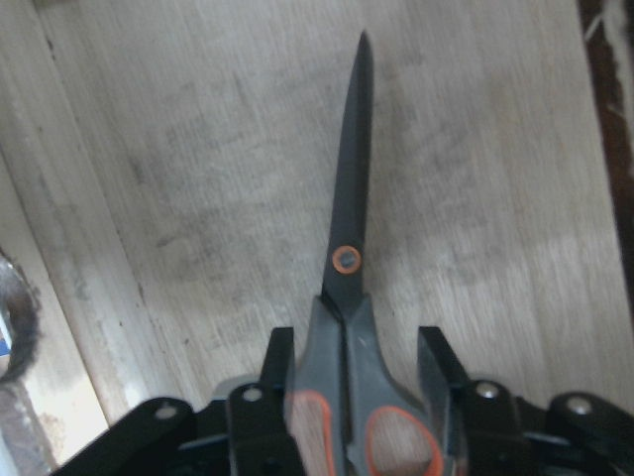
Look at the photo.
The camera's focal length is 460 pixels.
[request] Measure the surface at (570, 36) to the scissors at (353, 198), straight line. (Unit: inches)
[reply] approx 4.2 in
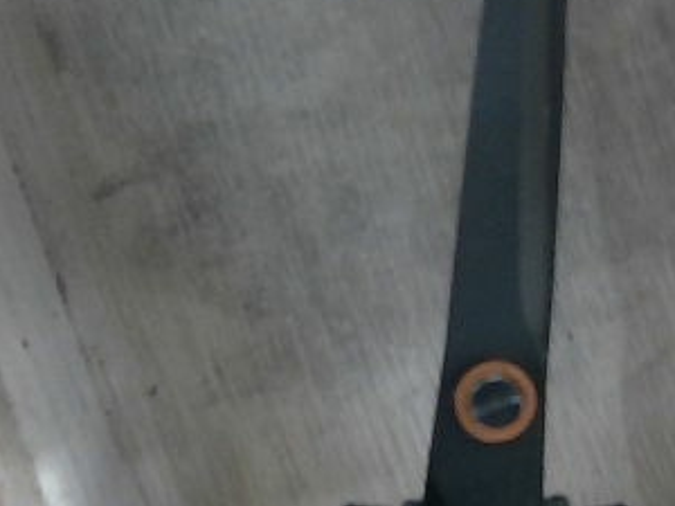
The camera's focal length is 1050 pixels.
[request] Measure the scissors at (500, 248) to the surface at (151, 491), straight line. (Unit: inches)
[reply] approx 4.5 in
